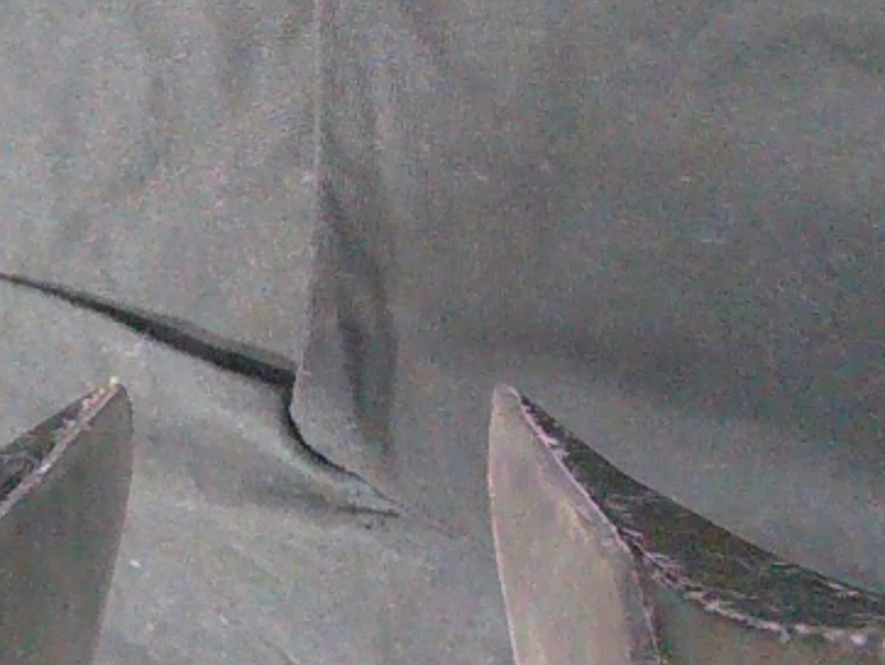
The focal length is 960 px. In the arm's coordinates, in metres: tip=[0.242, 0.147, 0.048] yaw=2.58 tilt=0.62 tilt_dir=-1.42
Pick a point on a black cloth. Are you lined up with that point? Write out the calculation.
Black cloth: pixel (627, 67)
Going straight down, the gripper lands at: (399, 315)
Gap right in the picture ≈ 0.036 m
Gap up in the picture ≈ 0.050 m
Picture right, in the arm's axes = (cos(yaw), sin(yaw)) = (cos(2.58), sin(2.58)) = (-0.846, 0.533)
Picture up, in the arm's axes = (-sin(yaw), cos(yaw)) = (-0.533, -0.846)
Move = gap right × picture right + gap up × picture up = 0.036 × (-0.846, 0.533) + 0.050 × (-0.533, -0.846) = (-0.057, -0.023) m
Goal = tip + move = (0.242, 0.147) + (-0.057, -0.023) = (0.185, 0.124) m
Length of the move = √((-0.057)² + (-0.023)²) = 0.061 m
Lined up (within 0.02 m)? 0.061 ≥ 0.02, so no
